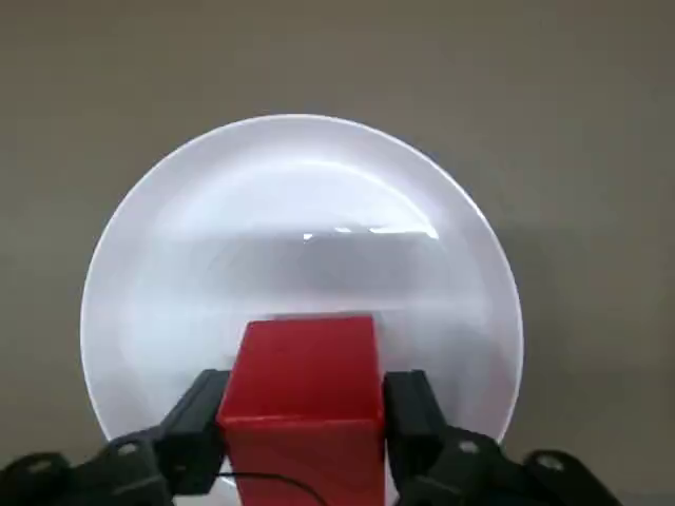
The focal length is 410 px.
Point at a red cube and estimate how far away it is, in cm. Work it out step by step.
Location: (306, 391)
Edge pixels: (218, 411), (383, 411)
Apparent size = 383 - 218 = 165 px
Physical size ≈ 4.6 cm
Depth = focal length × physical size / apparent size = 410 × 4.6 / 165 = 11.4 cm
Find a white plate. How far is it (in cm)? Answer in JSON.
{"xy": [306, 201], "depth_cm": 17.6}
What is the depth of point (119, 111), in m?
0.189
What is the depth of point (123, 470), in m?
0.090
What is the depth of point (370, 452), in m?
0.115
